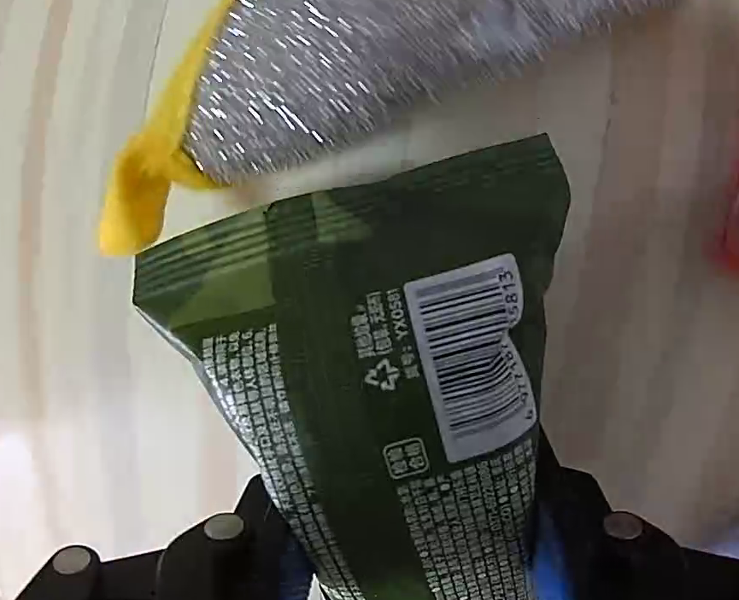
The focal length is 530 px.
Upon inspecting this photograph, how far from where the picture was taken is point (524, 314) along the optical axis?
7.0 cm

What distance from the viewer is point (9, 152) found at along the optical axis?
0.422 ft

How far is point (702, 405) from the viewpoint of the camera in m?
0.09

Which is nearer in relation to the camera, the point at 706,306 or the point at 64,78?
the point at 706,306

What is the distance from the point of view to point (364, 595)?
0.09 metres

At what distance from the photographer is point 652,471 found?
97 millimetres

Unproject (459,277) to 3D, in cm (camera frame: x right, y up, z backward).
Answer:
(1.2, 0.3, -6.9)

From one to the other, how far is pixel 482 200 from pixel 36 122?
5.13 inches

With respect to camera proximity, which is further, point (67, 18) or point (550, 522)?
point (67, 18)

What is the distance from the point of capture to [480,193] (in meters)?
0.07

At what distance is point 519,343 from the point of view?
0.232ft

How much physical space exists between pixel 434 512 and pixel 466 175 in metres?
0.05

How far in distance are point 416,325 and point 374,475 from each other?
2.5 centimetres

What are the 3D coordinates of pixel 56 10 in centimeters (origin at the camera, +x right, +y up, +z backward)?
(-9.2, 8.1, -11.5)

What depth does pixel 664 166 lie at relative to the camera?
85 mm

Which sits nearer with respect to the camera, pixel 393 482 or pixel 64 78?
pixel 393 482

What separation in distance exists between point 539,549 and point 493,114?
0.256ft
